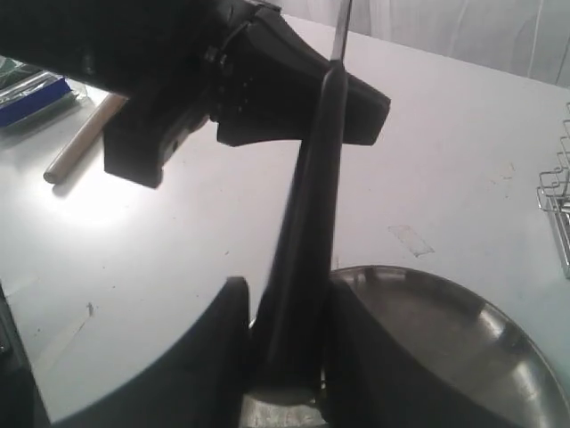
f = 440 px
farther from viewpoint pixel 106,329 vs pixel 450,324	pixel 106,329
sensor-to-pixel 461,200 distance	20.1 inches
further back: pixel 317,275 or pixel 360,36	pixel 360,36
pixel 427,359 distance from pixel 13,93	32.0 inches
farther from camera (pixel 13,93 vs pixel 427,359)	pixel 13,93
